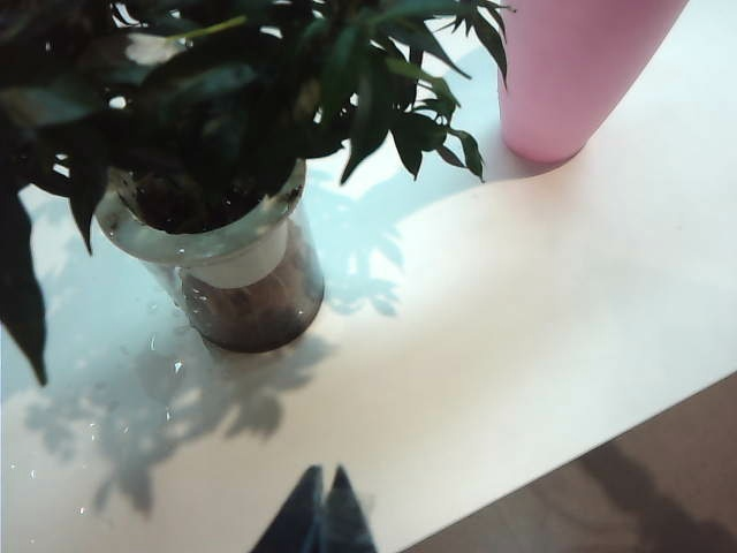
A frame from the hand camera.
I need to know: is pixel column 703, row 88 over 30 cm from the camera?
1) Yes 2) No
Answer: 1
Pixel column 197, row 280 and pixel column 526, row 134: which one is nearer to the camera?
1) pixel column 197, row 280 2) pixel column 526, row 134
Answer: 1
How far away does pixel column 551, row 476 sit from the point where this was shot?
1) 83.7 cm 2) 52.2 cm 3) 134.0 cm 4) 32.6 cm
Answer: 4
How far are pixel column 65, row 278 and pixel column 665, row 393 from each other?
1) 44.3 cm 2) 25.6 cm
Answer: 1
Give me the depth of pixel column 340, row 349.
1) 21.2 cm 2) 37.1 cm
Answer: 2
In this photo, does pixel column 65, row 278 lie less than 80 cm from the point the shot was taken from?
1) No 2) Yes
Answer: 2
